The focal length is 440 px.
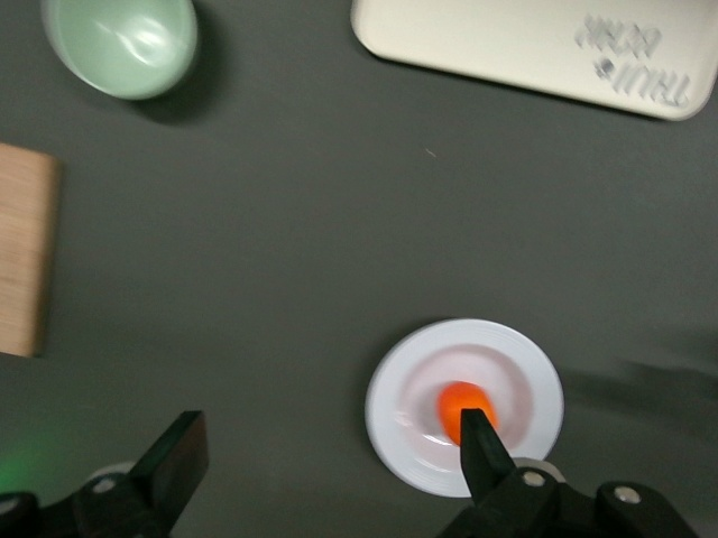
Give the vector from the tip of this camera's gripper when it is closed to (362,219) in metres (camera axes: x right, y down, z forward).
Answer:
(0.011, -0.124, 0.325)

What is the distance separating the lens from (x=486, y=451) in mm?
120

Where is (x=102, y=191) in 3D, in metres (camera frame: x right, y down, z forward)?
(-0.294, -0.094, 0.488)

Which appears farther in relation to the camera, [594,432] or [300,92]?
[594,432]

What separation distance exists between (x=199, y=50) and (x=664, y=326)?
23.55 inches

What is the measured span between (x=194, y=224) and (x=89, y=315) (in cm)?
17.2

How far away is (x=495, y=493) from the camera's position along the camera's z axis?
0.10 meters

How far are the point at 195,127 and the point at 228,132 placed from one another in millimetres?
36

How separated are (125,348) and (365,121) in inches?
15.26

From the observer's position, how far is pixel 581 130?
47.0 centimetres

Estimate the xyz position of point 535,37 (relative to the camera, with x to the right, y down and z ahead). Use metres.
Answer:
(0.180, -0.245, 0.447)

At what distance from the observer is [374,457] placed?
537mm

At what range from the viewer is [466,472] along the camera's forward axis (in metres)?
0.14

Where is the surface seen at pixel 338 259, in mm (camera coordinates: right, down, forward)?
(-28, -16, 498)

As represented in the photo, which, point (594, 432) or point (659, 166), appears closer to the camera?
point (659, 166)

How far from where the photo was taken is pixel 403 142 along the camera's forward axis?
0.47 meters

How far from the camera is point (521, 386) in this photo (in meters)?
0.50

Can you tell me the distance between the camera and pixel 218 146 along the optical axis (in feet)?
1.57

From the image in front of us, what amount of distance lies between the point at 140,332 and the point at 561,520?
52.0cm

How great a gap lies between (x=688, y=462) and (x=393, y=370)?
391 mm

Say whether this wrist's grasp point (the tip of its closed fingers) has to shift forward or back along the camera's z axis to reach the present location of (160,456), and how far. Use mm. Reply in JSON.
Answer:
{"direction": "back", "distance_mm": 45}

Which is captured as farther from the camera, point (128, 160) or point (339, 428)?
point (339, 428)

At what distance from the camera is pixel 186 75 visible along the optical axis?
443 mm

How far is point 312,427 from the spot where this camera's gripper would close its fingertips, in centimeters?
39.3

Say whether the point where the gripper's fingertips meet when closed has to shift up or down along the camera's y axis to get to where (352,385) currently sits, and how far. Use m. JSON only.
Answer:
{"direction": "down", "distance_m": 0.072}
